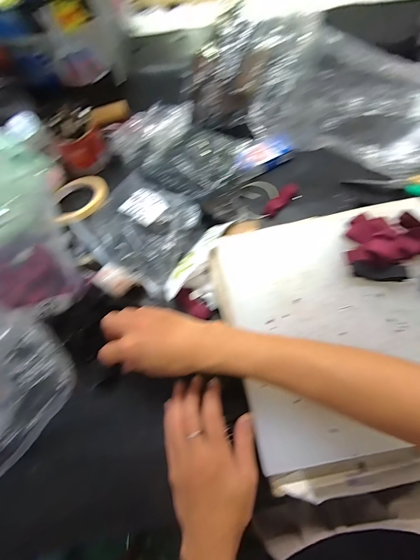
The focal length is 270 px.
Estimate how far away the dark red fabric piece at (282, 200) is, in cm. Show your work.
Opposite edges: (263, 216), (296, 184)
Real size ≈ 7.1 cm
Size in the image = √((296 − 263)² + (216 − 184)²) = 46 px
Distance = focal length × real size ÷ size in the image = 270 × 7.1 ÷ 46 = 41.7 cm
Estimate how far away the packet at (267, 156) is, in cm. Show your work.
Opposite edges: (237, 169), (288, 144)
Real size ≈ 9.1 cm
Size in the image = √((288 − 237)² + (169 − 144)²) = 57 px
Distance = focal length × real size ÷ size in the image = 270 × 9.1 ÷ 57 = 43.1 cm
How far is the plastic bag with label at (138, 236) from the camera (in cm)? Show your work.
Opposite edges: (110, 194), (184, 256)
Real size ≈ 13.5 cm
Size in the image = √((184 − 110)² + (256 − 194)²) = 97 px
Distance = focal length × real size ÷ size in the image = 270 × 13.5 ÷ 97 = 37.6 cm
